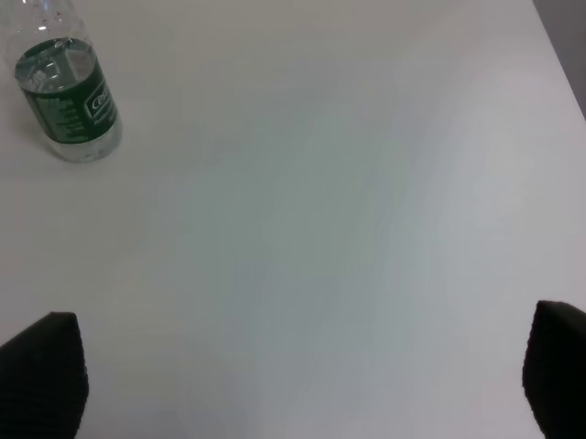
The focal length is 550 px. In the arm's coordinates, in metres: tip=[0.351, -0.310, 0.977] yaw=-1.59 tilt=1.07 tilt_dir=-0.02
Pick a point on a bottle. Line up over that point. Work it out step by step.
Bottle: at (49, 54)
Where the gripper would land: below the image
Gap right in the image ≈ -0.165 m
Gap up in the image ≈ 0.271 m
Image right, in the arm's axes = (cos(yaw), sin(yaw)) = (cos(-1.59), sin(-1.59)) = (-0.019, -1.000)
Image up, in the arm's axes = (-sin(yaw), cos(yaw)) = (1.000, -0.019)
Move = gap right · image right + gap up · image up = -0.165 · (-0.019, -1.000) + 0.271 · (1.000, -0.019) = (0.274, 0.160) m
New position = tip + move = (0.351, -0.310) + (0.274, 0.160) = (0.625, -0.150) m
Length of the move = √(0.274² + 0.160²) = 0.317 m
Lined up to begin with (within 0.02 m)? 0.317 ≥ 0.02, so no
